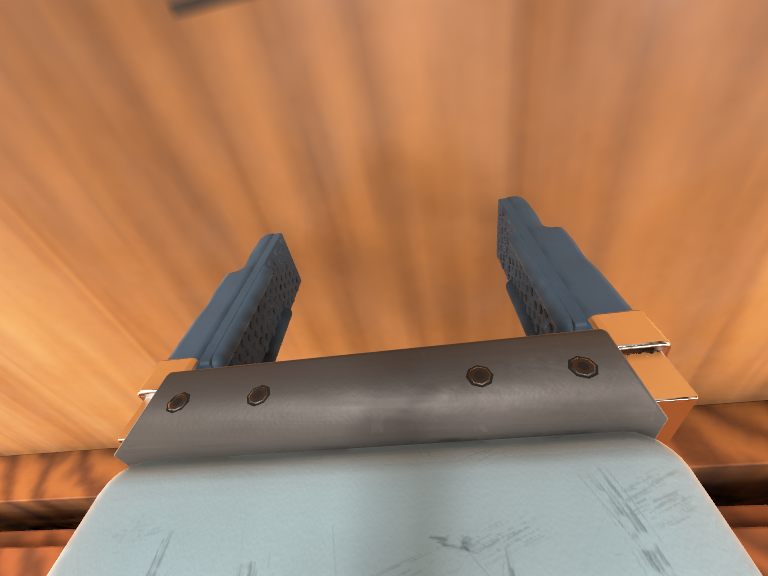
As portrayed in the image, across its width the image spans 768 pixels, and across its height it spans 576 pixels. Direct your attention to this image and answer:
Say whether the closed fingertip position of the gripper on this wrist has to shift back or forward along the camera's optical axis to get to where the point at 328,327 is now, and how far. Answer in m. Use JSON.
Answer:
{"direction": "forward", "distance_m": 0.086}

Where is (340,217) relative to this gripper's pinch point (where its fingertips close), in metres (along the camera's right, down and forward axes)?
(-0.027, -0.019, 0.032)

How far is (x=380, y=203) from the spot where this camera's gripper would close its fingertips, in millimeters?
37

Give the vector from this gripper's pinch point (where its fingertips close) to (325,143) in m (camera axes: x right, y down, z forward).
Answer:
(-0.031, -0.050, 0.008)

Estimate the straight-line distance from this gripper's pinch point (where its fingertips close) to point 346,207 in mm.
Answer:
44

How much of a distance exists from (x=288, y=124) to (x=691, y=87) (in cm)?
17.8

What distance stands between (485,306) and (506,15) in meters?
0.15

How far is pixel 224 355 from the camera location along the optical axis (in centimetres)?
9.4

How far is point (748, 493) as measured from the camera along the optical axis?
272 millimetres

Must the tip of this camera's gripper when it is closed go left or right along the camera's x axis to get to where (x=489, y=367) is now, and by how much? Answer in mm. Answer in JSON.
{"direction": "right", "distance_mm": 17}

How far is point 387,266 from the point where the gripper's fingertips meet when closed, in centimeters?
5.2

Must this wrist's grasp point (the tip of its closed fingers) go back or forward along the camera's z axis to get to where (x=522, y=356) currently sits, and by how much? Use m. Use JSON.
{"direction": "back", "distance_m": 0.090}

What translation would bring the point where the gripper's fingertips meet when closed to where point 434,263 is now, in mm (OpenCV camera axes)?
(28, 6, 49)

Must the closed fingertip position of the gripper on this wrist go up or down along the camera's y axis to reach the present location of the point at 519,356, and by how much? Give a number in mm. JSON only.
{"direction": "down", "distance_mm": 33}

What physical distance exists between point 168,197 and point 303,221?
7.3cm

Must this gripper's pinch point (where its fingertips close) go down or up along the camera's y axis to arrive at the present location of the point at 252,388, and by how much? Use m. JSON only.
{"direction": "down", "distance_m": 0.041}

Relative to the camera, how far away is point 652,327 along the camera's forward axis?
0.235 ft

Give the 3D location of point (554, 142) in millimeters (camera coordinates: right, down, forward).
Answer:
(81, -69, 157)

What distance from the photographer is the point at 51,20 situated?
0.441 feet

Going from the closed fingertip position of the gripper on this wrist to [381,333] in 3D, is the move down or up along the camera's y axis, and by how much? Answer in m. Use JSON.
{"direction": "down", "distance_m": 0.054}
